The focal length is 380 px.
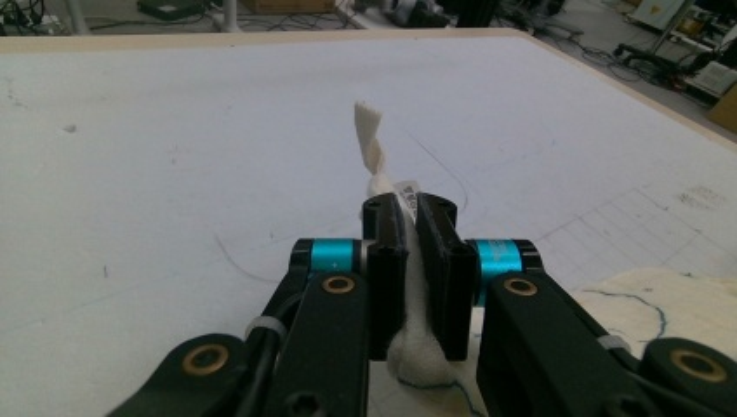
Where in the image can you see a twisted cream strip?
(371, 141)

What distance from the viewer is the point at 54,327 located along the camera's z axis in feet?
0.416

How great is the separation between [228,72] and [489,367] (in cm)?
27.2

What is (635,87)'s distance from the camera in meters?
2.573

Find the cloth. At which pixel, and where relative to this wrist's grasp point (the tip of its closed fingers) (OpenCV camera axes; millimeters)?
(414,348), offset (0, 23, -31)

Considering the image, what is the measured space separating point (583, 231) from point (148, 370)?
0.229m

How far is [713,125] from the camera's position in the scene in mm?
2343

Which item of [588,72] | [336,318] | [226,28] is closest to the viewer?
[336,318]

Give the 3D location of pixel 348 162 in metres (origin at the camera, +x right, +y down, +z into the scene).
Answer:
(-0.012, -0.028, 0.226)

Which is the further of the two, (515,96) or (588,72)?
(588,72)

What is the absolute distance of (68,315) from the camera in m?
0.131

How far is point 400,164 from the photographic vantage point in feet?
0.774

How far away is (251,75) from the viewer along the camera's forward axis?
0.912 ft

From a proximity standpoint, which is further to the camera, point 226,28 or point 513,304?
point 226,28

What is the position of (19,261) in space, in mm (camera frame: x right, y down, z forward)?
(-131, 20, 141)

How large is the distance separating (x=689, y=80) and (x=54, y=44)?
363.8 centimetres

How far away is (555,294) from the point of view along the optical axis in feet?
0.222

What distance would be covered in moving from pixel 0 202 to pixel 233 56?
18.7 centimetres

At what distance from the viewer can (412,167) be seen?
23.6cm
